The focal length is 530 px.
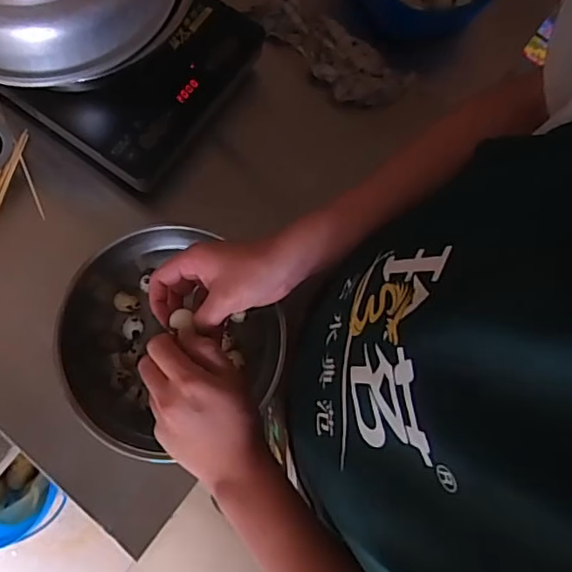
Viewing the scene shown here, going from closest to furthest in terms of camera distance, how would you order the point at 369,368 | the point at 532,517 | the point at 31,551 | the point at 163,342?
the point at 532,517, the point at 369,368, the point at 163,342, the point at 31,551

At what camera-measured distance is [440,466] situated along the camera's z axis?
0.288m

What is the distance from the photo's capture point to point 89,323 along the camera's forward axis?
650 mm

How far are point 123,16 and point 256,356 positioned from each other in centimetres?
42.4

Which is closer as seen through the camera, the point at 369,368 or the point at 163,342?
the point at 369,368

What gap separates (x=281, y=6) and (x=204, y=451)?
659 mm

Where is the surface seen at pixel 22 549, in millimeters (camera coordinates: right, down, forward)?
(-661, 651, 1321)

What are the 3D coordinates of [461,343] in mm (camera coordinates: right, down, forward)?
(81, 25, 269)

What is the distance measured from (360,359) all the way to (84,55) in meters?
0.419

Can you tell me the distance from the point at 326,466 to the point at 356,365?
0.084 meters

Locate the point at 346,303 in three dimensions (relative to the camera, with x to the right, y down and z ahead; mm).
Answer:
(42, 11, 402)

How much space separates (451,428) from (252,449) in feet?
0.675

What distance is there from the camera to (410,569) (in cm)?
30.5

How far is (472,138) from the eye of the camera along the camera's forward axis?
0.439 metres

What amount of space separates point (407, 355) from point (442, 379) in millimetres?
24

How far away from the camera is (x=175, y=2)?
55.6 cm

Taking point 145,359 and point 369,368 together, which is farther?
point 145,359

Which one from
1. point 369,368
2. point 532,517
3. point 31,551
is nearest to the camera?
point 532,517

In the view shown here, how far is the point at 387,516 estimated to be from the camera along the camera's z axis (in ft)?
1.065

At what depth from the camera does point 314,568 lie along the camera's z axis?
396 mm

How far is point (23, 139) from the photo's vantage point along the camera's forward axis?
680 millimetres

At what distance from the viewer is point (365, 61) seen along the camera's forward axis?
77.1cm

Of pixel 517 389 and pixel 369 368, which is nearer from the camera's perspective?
pixel 517 389
